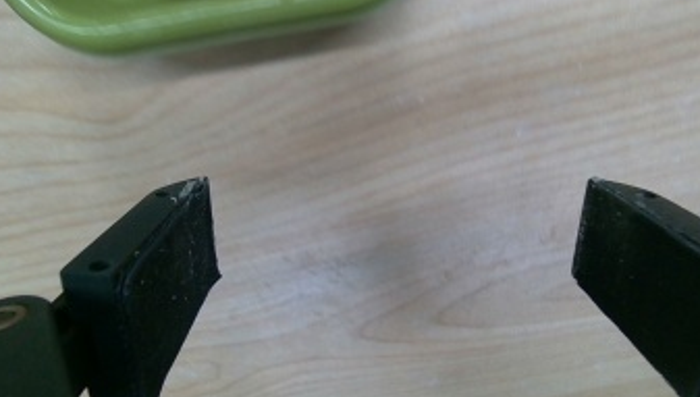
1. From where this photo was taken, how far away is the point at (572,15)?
0.129 meters
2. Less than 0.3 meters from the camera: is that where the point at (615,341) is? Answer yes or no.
yes
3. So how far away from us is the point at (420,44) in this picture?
0.131 meters
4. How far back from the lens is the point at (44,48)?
0.128 meters
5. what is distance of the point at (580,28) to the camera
0.131 meters
